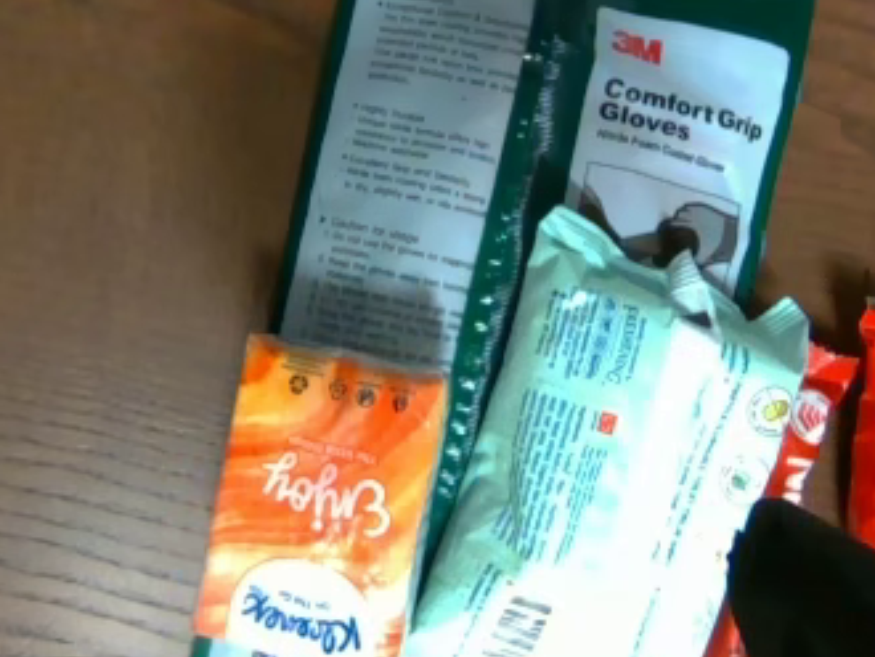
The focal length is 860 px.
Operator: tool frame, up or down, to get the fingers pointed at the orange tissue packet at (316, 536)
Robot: down
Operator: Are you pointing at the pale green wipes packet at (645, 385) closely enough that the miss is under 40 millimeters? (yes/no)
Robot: No.
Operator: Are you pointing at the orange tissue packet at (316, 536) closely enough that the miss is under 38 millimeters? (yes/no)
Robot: No.
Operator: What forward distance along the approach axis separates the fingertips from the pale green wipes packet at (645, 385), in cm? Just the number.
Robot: 10.7
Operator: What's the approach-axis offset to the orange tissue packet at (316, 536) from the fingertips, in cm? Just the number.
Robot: 8.1
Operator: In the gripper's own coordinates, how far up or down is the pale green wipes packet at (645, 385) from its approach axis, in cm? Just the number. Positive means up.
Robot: -5.4
